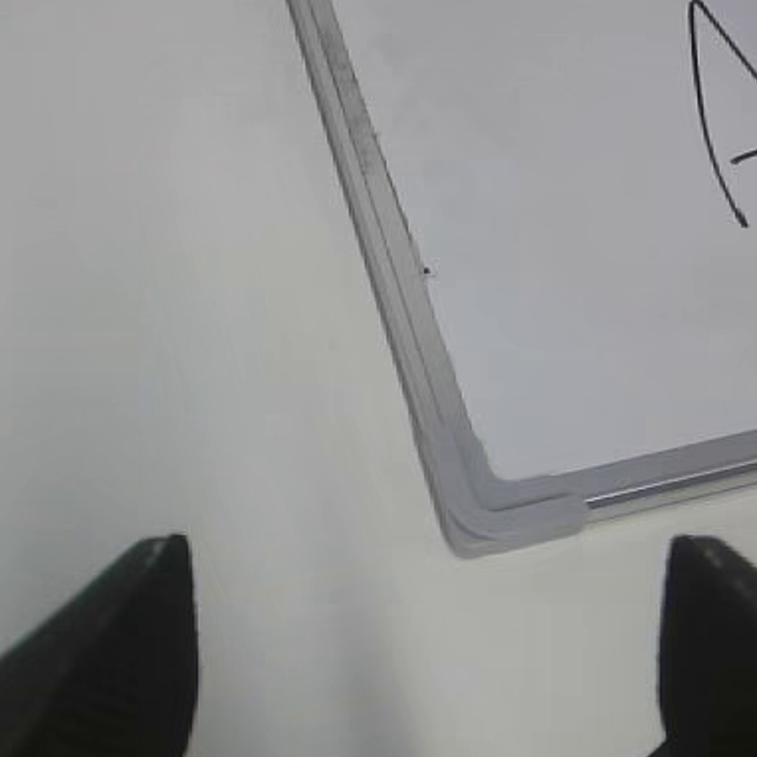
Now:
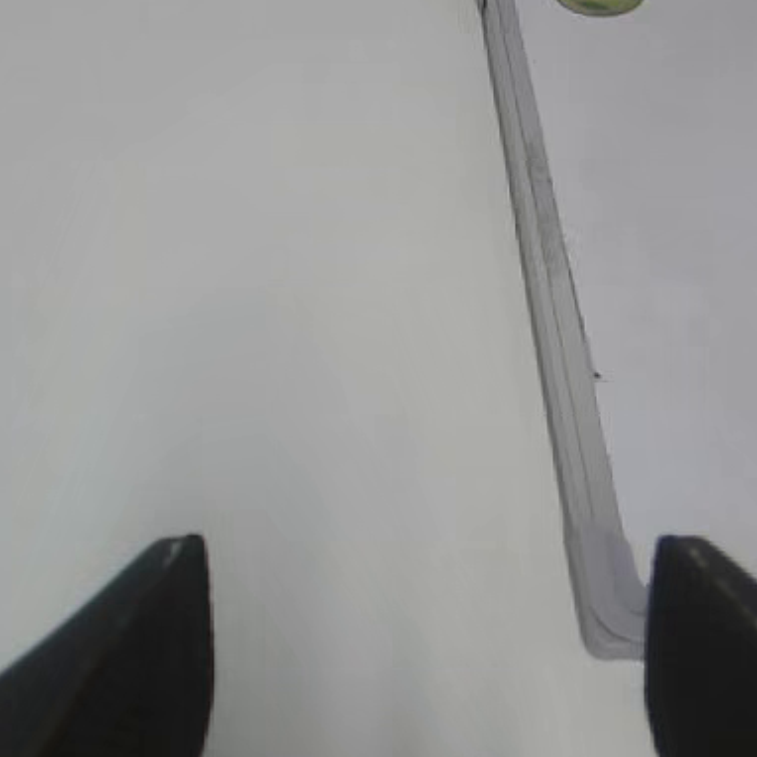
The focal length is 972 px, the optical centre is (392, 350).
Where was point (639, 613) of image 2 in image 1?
[496, 511]
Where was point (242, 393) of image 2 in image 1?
[53, 350]
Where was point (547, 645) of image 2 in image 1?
[411, 556]
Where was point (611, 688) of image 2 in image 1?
[480, 588]
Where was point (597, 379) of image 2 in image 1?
[427, 275]
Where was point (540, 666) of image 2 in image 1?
[406, 579]
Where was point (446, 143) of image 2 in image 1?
[236, 39]
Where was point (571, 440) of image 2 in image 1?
[409, 343]
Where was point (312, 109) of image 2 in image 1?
[81, 19]
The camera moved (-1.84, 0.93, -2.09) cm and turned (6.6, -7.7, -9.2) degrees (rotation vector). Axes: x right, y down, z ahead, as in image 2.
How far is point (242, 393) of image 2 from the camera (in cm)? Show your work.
In image 1: (53, 350)
Lens distortion: small
With the camera's turn undone = (53, 350) rotated by (-6.6, 7.7, 9.2) degrees = (188, 418)
Disparity in x = 188 − 242 = -54 px
Pixels from centre = 188 − 392 = -204 px
Depth = (focal length × move right − pixels from centre × move ahead) / disparity = (972 × (-1.84) − (-204) × (-2.09)) / (-54) = (-1788.48 − 426.36) / (-54) = -2214.84 / (-54) = 41.0 cm
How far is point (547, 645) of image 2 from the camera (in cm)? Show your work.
In image 1: (411, 556)
Lens distortion: small
With the camera's turn undone = (411, 556) rotated by (-6.6, 7.7, 9.2) degrees = (501, 690)
Disparity in x = 501 − 547 = -46 px
Pixels from centre = 501 − 392 = 109 px
Depth = (focal length × move right − pixels from centre × move ahead) / disparity = (972 × (-1.84) − 109 × (-2.09)) / (-46) = (-1788.48 − (-227.81)) / (-46) = -1560.67 / (-46) = 33.9 cm
